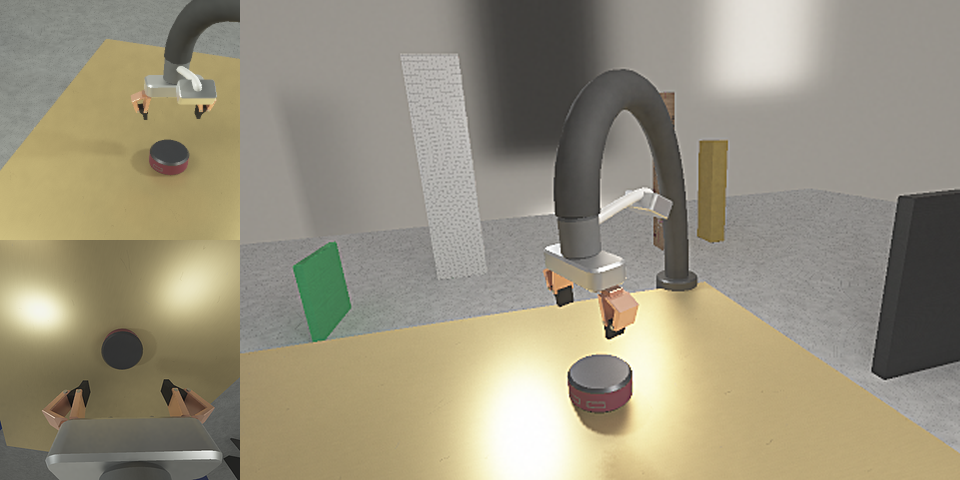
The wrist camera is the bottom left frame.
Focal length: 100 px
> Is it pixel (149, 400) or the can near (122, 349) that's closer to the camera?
The can near (122, 349).
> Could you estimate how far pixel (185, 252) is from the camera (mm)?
Around 168 millimetres.
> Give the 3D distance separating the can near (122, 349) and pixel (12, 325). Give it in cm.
Around 23.3 centimetres.
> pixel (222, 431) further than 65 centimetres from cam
Yes.
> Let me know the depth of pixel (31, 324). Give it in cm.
Around 21.6 centimetres.
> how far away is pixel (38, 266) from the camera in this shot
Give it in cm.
Around 17.4 centimetres.
